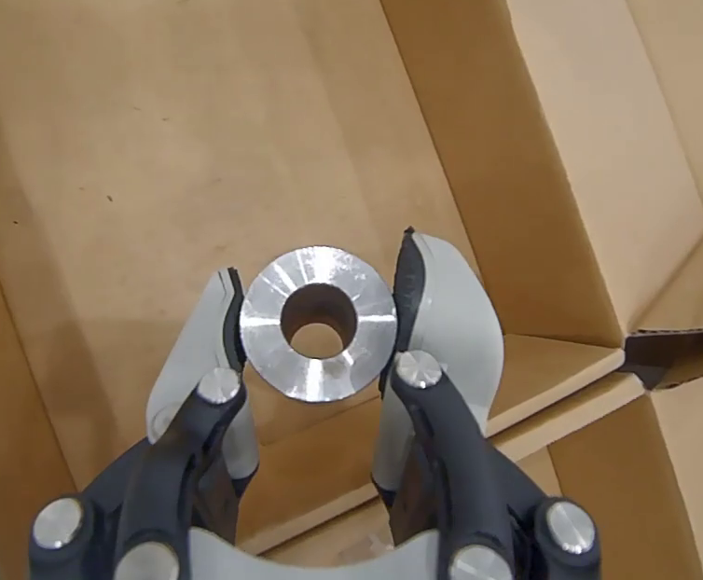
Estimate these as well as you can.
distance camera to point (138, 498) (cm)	6.7
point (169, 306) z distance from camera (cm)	18.5
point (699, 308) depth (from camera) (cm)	17.6
